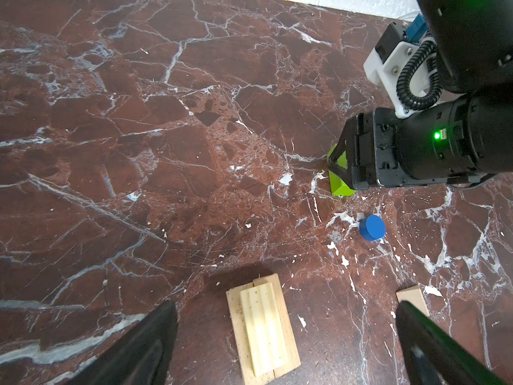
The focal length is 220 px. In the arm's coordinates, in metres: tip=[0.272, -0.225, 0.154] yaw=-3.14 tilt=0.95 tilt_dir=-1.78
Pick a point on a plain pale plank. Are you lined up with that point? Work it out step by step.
Plain pale plank: at (293, 364)
Going straight down, the gripper lands at: (251, 310)
Offset right in the image ~ 0.042 m
Offset up in the image ~ -0.040 m
Image right, in the arm's axes = (cos(yaw), sin(yaw)) = (cos(-3.14), sin(-3.14)) = (-1.000, -0.002)
Image up, in the arm's axes = (-sin(yaw), cos(yaw)) = (0.002, -1.000)
Move = offset right * image right + offset up * image up = 0.042 * (-1.000, -0.002) + (-0.040) * (0.002, -1.000) = (-0.042, 0.040) m
New position = tip + move = (0.272, -0.225) + (-0.042, 0.040) = (0.230, -0.185) m
Length of the move = sqrt((-0.042)**2 + 0.040**2) = 0.058 m
Lined up (within 0.02 m)? 0.058 >= 0.02, so no
